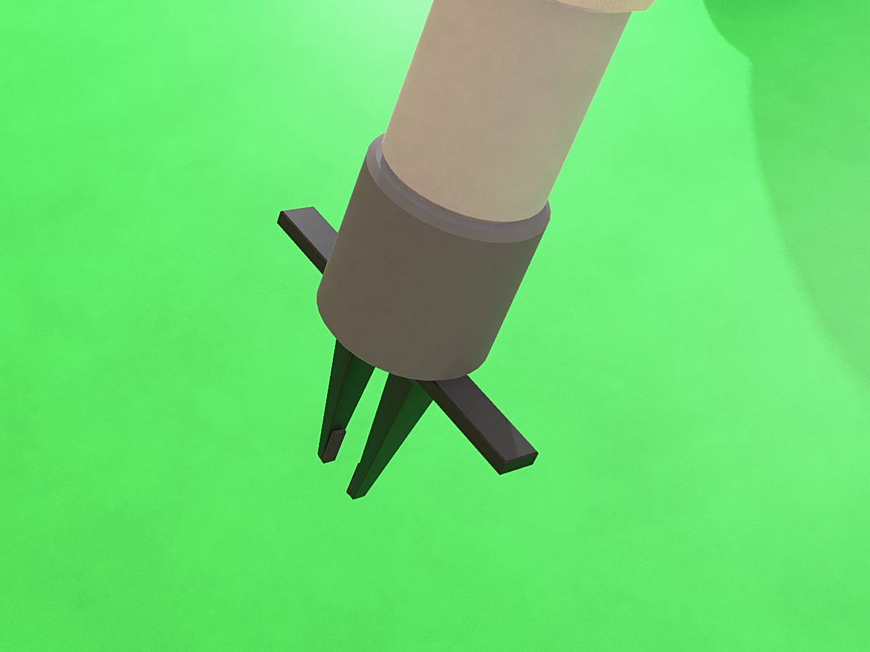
Question: how far past the spot at <348, 380> is the spot at <852, 148>, depth-wise
Answer: 30.7 cm

Question: Distance between the spot at <541, 257> and the spot at <520, 132> please
Answer: 35.0 cm

Question: Guess how far the spot at <337, 447> is from the lens.
Answer: 51.3 cm

Question: Compute the depth of the spot at <386, 460> in camera coordinates.
Answer: 49.4 cm

Question: How far is the spot at <520, 132> from where the picture was taken?
Answer: 40.1 cm

Question: For this image, determine the depth of the spot at <541, 257>.
Answer: 74.9 cm

Question: Please verify whether the lens is less than 100 cm from the spot at <69, 317>.
Answer: yes

Question: What's the distance between the spot at <337, 447> and the spot at <69, 317>?
Answer: 25.6 cm

